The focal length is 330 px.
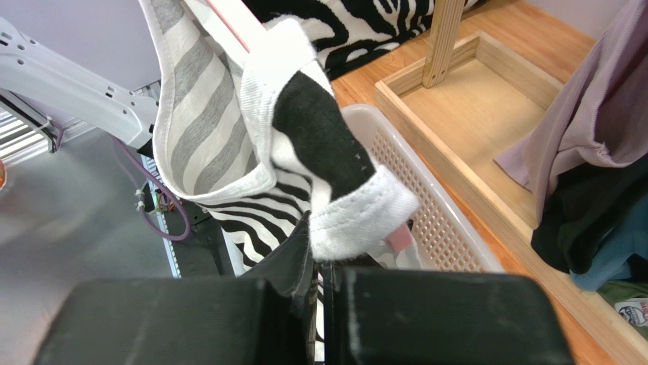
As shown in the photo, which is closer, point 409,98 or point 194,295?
point 194,295

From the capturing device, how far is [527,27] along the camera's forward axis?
666 millimetres

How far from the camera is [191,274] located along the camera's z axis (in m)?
0.498

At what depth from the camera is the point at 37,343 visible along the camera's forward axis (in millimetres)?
482

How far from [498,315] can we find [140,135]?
19.61 inches

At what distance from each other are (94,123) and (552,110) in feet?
1.737

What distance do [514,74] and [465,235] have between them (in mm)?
372

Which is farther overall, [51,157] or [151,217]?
[51,157]

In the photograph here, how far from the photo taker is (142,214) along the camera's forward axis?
1.865ft

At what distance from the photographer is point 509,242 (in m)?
0.439

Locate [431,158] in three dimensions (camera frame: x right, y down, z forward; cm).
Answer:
(17.8, -3.6, 52.1)

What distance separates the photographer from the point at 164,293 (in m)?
0.033

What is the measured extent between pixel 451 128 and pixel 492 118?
72 mm

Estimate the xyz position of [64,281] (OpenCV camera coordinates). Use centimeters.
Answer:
(-41.9, 16.4, 52.9)

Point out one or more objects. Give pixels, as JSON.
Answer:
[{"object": "white strap hem", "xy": [357, 224]}]

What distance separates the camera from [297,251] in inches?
3.79

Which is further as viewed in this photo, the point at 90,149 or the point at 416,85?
the point at 90,149

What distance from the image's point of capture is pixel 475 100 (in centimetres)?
58.5
